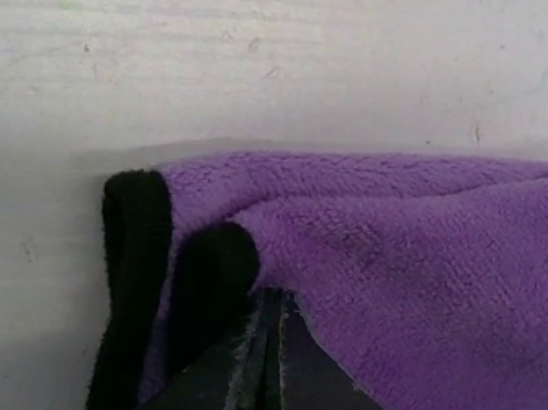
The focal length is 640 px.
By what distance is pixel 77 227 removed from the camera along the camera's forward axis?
13.8 centimetres

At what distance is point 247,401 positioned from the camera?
3.38 inches

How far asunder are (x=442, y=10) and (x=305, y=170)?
63 millimetres

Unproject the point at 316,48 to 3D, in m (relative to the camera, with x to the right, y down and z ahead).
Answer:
(0.011, -0.039, 0.157)

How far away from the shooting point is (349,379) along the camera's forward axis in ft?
0.307

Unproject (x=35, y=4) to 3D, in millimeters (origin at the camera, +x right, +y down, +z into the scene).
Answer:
(-48, -41, 130)

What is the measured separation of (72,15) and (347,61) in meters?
0.066

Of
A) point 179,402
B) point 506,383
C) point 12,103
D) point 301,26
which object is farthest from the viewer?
point 506,383

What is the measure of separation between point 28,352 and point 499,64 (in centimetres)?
14.5

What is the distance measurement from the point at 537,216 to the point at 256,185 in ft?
0.259

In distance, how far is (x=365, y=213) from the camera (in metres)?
0.150

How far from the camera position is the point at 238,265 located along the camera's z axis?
136 millimetres

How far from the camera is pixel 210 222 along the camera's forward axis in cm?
14.0

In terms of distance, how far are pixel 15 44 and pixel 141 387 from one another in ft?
0.249

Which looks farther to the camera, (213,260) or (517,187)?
(517,187)

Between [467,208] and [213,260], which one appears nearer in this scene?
[213,260]

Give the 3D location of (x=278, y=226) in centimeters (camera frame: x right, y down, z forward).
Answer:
(0.1, 0.5, 14.3)

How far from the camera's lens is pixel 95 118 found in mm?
137

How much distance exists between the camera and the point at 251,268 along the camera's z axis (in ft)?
0.456

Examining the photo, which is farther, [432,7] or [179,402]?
[432,7]

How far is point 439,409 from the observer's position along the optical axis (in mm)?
172

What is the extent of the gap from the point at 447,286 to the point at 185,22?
0.298 feet

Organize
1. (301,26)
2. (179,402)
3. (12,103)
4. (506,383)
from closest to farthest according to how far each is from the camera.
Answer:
(179,402)
(12,103)
(301,26)
(506,383)
